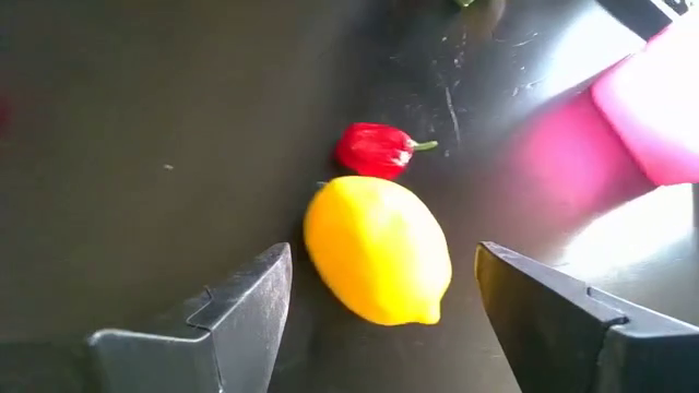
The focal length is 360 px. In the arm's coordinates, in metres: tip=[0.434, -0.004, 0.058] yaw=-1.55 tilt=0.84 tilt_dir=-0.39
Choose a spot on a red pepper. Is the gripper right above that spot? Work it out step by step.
Red pepper: pixel (375, 147)
Going straight down, the gripper lands at: (348, 275)
Gap right in the picture ~ 0.017 m
Gap up in the picture ~ 0.066 m
Picture right, in the arm's axes = (cos(yaw), sin(yaw)) = (cos(-1.55), sin(-1.55)) = (0.021, -1.000)
Picture up, in the arm's axes = (-sin(yaw), cos(yaw)) = (1.000, 0.021)
Move = gap right * picture right + gap up * picture up = 0.017 * (0.021, -1.000) + 0.066 * (1.000, 0.021) = (0.066, -0.016) m
Goal = tip + move = (0.434, -0.004) + (0.066, -0.016) = (0.500, -0.020) m
Length of the move = sqrt(0.066**2 + (-0.016)**2) = 0.068 m
Lined up (within 0.02 m)? 0.068 >= 0.02, so no
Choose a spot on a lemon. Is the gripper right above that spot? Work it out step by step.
Lemon: pixel (378, 251)
Going straight down, the gripper lands at: (348, 275)
Gap right in the picture ~ 0.007 m
Gap up in the picture ~ 0.008 m
Picture right, in the arm's axes = (cos(yaw), sin(yaw)) = (cos(-1.55), sin(-1.55)) = (0.021, -1.000)
Picture up, in the arm's axes = (-sin(yaw), cos(yaw)) = (1.000, 0.021)
Move = gap right * picture right + gap up * picture up = 0.007 * (0.021, -1.000) + 0.008 * (1.000, 0.021) = (0.008, -0.007) m
Goal = tip + move = (0.434, -0.004) + (0.008, -0.007) = (0.442, -0.011) m
Length of the move = sqrt(0.008**2 + (-0.007)**2) = 0.011 m
Lined up (within 0.02 m)? 0.011 < 0.02, so yes
